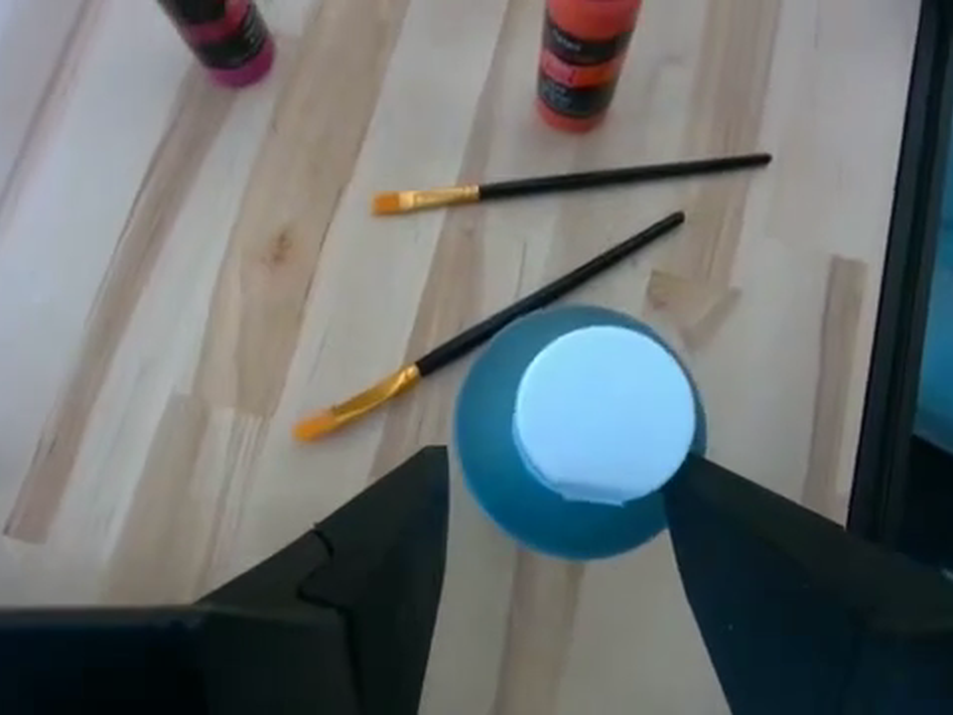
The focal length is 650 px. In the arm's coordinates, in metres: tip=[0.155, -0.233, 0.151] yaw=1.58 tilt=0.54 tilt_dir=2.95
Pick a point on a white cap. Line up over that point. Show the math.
White cap: pixel (606, 410)
Where the gripper would land: (559, 475)
Offset right in the picture ≈ 0.004 m
Offset up in the picture ≈ 0.010 m
Picture right, in the arm's axes = (cos(yaw), sin(yaw)) = (cos(1.58), sin(1.58)) = (-0.009, 1.000)
Picture up, in the arm's axes = (-sin(yaw), cos(yaw)) = (-1.000, -0.009)
Move = offset right · picture right + offset up · picture up = 0.004 · (-0.009, 1.000) + 0.010 · (-1.000, -0.009) = (-0.010, 0.004) m
Target = tip + move = (0.155, -0.233) + (-0.010, 0.004) = (0.145, -0.229) m
Length of the move = √((-0.010)² + 0.004²) = 0.011 m
Lined up before moving (within 0.02 m)? 0.011 < 0.02, so yes
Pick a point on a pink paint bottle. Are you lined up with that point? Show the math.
Pink paint bottle: pixel (223, 28)
Where the gripper would land: (559, 475)
Offset right in the picture ≈ -0.106 m
Offset up in the picture ≈ 0.175 m
Picture right, in the arm's axes = (cos(yaw), sin(yaw)) = (cos(1.58), sin(1.58)) = (-0.009, 1.000)
Picture up, in the arm's axes = (-sin(yaw), cos(yaw)) = (-1.000, -0.009)
Move = offset right · picture right + offset up · picture up = -0.106 · (-0.009, 1.000) + 0.175 · (-1.000, -0.009) = (-0.174, -0.108) m
Target = tip + move = (0.155, -0.233) + (-0.174, -0.108) = (-0.019, -0.341) m
Length of the move = √((-0.174)² + (-0.108)²) = 0.205 m
Lined up (within 0.02 m)? 0.205 ≥ 0.02, so no
